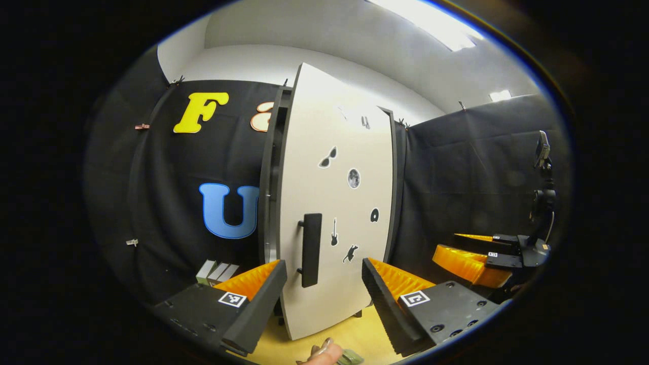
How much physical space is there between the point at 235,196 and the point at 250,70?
101.1cm

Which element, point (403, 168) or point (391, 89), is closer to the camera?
point (403, 168)

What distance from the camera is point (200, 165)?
0.658m

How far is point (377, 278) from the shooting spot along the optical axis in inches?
4.23

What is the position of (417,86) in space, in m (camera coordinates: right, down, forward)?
(1.172, -1.382, 1.414)

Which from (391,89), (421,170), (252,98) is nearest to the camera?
(252,98)

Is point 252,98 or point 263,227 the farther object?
point 252,98

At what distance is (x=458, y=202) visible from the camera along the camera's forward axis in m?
0.795

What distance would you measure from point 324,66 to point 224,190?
147.4 centimetres

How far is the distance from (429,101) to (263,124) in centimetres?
209.7

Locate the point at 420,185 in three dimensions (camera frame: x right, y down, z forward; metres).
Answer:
(0.714, 0.014, 1.042)

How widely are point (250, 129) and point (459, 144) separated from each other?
141.1 centimetres

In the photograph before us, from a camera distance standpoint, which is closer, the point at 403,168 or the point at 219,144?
the point at 219,144

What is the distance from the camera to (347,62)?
1.267 metres

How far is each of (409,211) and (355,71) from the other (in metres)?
1.591

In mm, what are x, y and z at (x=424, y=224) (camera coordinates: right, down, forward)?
(705, 318, 942)

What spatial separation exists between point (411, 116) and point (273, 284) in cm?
188.0

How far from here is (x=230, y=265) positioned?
510 mm

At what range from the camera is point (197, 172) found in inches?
25.60

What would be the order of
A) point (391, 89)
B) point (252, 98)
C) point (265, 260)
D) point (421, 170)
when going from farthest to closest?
point (391, 89)
point (421, 170)
point (252, 98)
point (265, 260)

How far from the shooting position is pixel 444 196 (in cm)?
87.6

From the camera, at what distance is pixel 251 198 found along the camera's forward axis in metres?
0.764

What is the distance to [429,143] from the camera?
41.22 inches
